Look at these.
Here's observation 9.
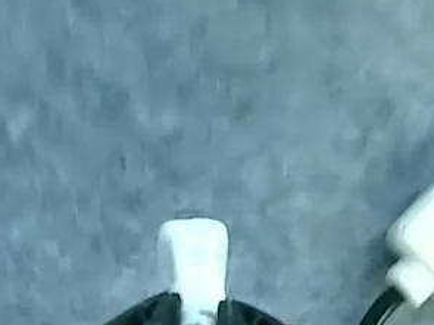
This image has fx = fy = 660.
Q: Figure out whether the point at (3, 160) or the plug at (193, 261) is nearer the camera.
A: The plug at (193, 261).
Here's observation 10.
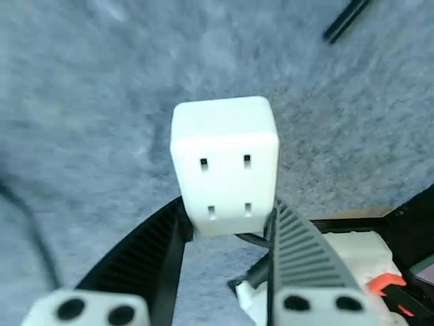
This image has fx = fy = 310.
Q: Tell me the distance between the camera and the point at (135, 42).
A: 10.9 centimeters.
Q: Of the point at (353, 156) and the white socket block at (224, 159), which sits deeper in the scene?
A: The point at (353, 156).
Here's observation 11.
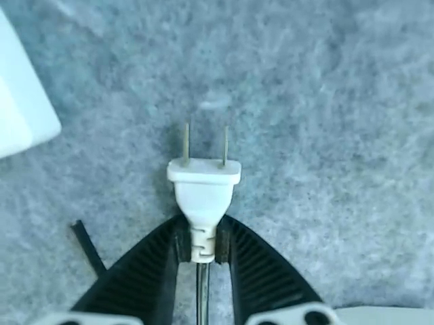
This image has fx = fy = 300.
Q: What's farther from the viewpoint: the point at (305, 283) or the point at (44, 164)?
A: The point at (44, 164).
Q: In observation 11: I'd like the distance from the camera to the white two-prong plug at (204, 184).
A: 10.9 centimeters.
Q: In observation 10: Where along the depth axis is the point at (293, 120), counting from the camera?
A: 13.2 centimeters.
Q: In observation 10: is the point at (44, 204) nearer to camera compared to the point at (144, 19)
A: Nope.
